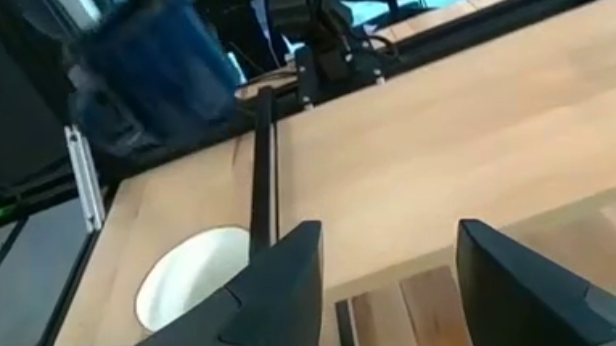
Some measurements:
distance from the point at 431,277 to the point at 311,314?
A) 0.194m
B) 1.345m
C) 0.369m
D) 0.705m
C) 0.369m

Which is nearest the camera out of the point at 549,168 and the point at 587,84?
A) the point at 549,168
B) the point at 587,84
A) the point at 549,168

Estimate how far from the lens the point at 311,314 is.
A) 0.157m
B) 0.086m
B) 0.086m

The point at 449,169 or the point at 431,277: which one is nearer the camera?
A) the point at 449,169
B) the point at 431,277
A) the point at 449,169

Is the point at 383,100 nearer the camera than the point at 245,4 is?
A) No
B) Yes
B) Yes

